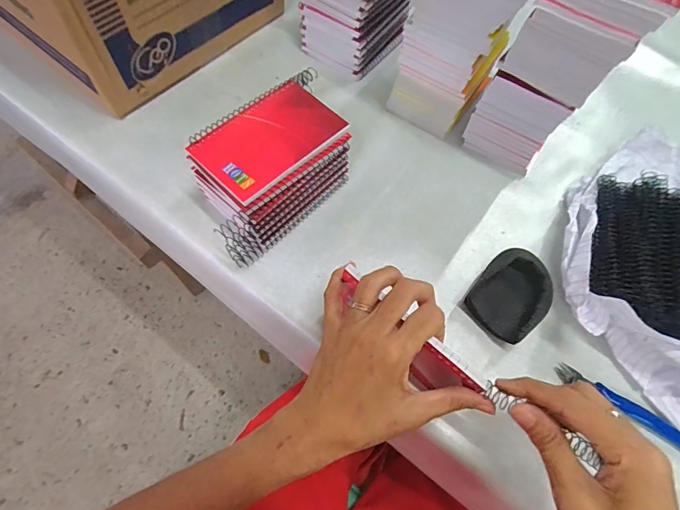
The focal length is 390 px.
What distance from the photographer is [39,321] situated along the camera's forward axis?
3.368 ft

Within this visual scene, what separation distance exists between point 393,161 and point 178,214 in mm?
245

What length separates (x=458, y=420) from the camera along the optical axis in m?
0.34

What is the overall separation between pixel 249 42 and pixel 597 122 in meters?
0.46

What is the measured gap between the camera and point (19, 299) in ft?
3.37

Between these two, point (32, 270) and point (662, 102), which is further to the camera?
point (32, 270)

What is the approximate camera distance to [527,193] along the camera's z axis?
17.36 inches

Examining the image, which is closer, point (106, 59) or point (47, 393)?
point (106, 59)

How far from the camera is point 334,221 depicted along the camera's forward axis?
40.7 centimetres

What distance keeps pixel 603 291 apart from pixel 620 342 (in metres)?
0.06

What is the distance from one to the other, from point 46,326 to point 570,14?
125.7 centimetres

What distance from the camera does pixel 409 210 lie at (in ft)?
1.39

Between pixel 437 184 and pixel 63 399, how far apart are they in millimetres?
1061

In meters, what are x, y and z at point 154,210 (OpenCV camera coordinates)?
(-0.195, -0.047, 0.404)

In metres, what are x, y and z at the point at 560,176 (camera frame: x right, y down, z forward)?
(0.257, -0.092, 0.456)

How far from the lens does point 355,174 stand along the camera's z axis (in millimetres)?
438

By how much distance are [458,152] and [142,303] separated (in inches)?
38.54

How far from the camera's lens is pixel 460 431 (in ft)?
1.10

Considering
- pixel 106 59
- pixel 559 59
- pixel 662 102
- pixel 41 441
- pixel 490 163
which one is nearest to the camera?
pixel 559 59

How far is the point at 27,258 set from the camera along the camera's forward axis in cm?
108.8

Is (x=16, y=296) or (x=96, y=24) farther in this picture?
(x=16, y=296)

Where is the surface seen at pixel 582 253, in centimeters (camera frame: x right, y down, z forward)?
(22.9, -0.2, 37.1)

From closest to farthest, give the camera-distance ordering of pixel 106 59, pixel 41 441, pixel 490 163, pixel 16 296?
pixel 106 59, pixel 490 163, pixel 41 441, pixel 16 296
